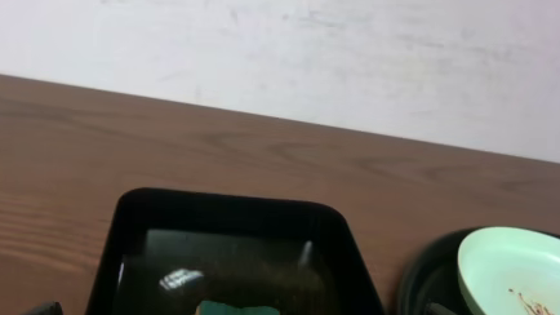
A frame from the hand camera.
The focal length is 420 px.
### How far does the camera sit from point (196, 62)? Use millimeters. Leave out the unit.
577

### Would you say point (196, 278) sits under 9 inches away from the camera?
no

